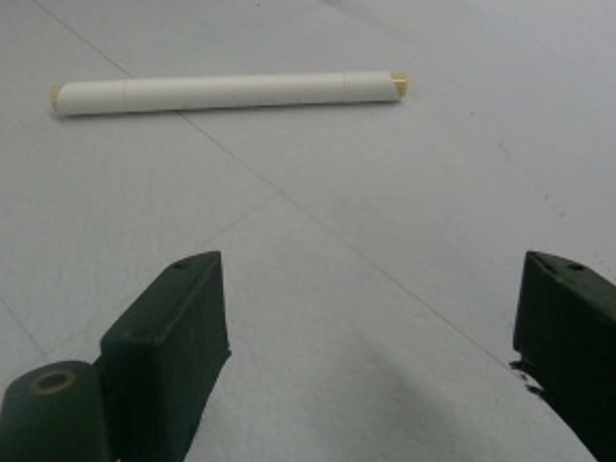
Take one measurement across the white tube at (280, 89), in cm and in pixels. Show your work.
Real span ≈ 14.7 cm
Opposite edges: (52, 99), (406, 84)
Span in pixels = √((406 − 52)² + (99 − 84)²) = 354 px
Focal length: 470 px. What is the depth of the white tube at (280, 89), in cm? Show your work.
Depth = focal length × real span ÷ span in pixels = 470 × 14.7 ÷ 354 = 19.5 cm
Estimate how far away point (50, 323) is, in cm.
13.9
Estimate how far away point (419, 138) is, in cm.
19.9
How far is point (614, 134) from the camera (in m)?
0.21
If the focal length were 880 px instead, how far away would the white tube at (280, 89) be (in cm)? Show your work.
Depth = focal length × real span ÷ span in pixels = 880 × 14.7 ÷ 354 = 36.5 cm
